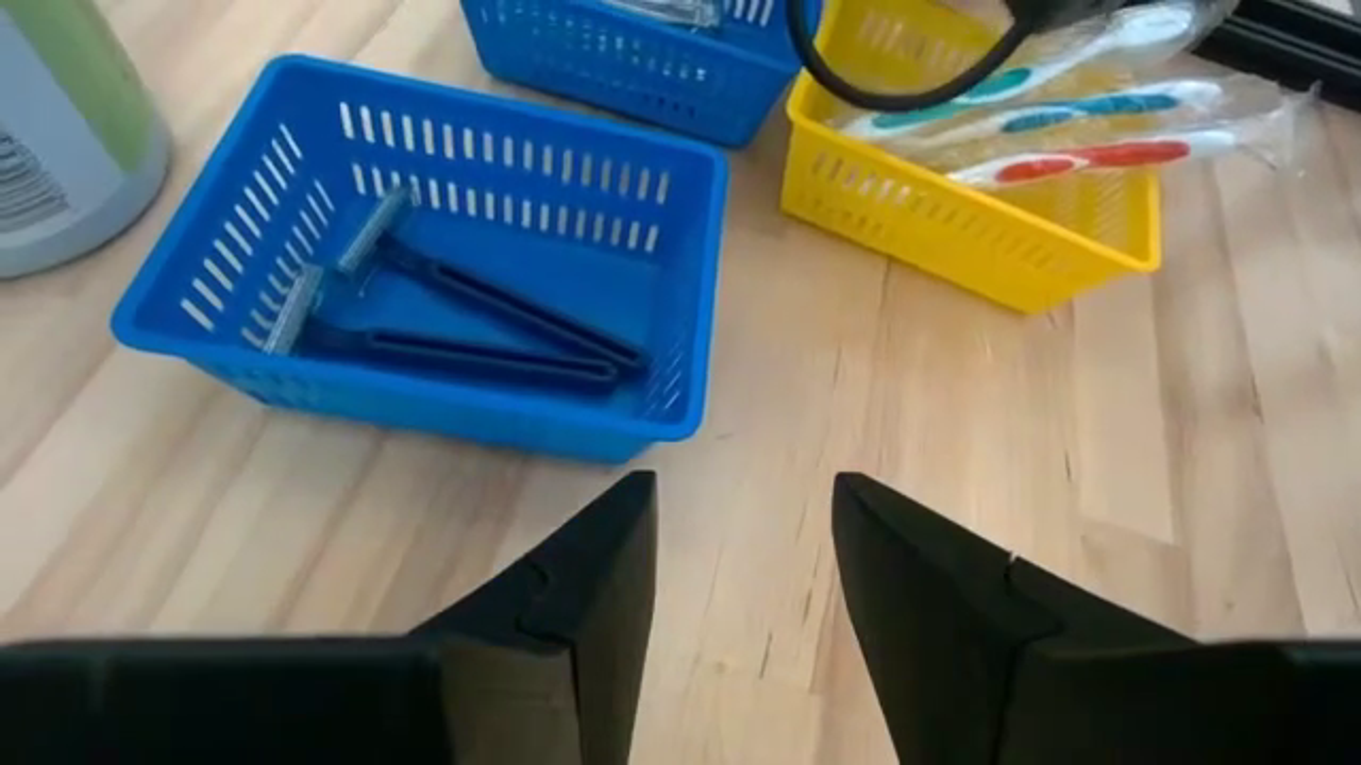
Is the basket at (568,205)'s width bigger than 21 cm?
no
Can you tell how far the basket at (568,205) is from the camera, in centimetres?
25.9 cm
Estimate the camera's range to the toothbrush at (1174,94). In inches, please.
11.1 in
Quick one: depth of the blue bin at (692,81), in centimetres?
29.0 cm
